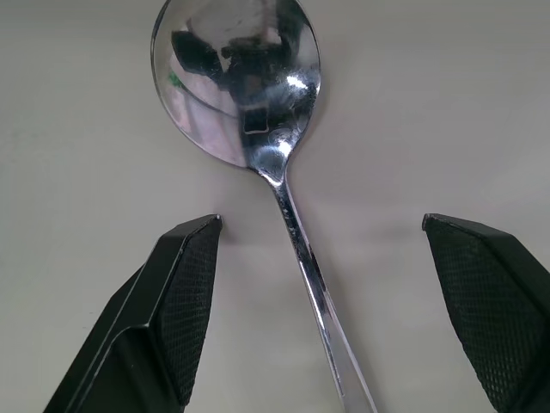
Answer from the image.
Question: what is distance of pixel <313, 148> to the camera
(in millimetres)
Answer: Approximately 108 millimetres.

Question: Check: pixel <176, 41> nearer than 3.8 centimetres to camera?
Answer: No.

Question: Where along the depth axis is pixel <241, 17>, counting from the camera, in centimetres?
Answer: Approximately 9.1 centimetres.

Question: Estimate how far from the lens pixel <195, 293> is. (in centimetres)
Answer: Approximately 7.7 centimetres.

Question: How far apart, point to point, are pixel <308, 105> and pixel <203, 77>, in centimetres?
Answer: Approximately 3.0 centimetres.

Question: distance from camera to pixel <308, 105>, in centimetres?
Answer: Approximately 9.6 centimetres.

